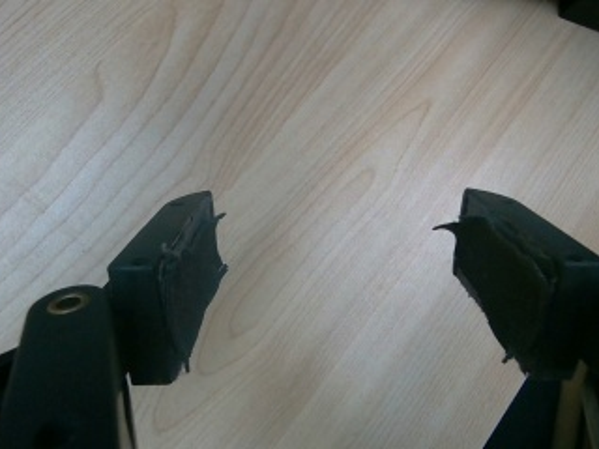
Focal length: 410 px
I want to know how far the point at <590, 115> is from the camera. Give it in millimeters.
About 222 millimetres.
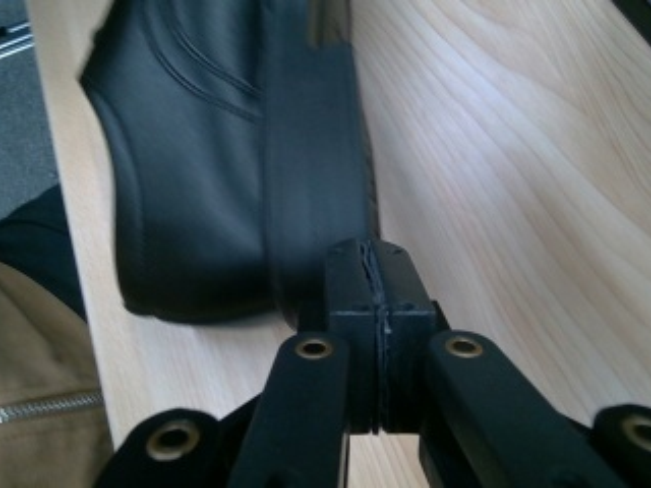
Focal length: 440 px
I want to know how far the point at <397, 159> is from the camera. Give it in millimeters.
About 215 millimetres.
